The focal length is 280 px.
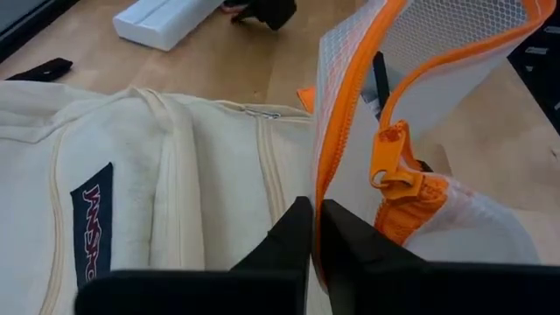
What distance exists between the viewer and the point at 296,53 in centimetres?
42.8

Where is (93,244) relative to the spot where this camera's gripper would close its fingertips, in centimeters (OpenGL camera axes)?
(-11.7, -2.9, -4.9)

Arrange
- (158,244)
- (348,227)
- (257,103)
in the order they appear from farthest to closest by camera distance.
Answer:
(257,103) > (158,244) > (348,227)

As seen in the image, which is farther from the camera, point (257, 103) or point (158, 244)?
point (257, 103)

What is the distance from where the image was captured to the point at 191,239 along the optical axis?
0.15 m

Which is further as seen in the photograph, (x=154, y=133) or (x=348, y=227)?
(x=154, y=133)

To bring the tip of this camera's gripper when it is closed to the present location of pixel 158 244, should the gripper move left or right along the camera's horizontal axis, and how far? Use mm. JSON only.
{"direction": "left", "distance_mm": 75}

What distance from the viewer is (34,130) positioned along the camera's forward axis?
0.770ft

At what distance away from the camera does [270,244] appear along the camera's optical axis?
6.6 cm

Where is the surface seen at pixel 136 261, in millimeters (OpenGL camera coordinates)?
(-74, -51, -142)

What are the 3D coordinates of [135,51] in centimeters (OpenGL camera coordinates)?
(-21.2, 15.7, -40.6)

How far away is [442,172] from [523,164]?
0.355 ft

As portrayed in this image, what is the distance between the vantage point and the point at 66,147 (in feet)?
0.62

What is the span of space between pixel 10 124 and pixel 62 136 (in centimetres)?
7.1

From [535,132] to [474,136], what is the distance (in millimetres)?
89

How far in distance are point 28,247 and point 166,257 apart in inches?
4.69

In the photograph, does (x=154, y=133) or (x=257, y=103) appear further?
(x=257, y=103)

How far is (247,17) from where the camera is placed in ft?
1.58

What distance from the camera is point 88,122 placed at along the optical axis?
0.19 m

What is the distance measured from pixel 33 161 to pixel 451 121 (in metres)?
0.44

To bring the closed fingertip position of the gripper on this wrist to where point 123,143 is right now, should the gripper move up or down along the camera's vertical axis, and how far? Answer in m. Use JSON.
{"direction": "up", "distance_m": 0.030}

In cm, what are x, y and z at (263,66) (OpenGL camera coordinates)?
(-2.6, 13.2, -40.3)

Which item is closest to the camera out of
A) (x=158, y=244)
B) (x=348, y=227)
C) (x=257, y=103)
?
(x=348, y=227)

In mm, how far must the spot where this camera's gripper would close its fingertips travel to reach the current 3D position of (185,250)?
75

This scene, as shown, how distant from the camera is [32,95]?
24.8 centimetres

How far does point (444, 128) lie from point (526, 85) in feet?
0.66

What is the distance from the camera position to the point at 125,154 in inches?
6.83
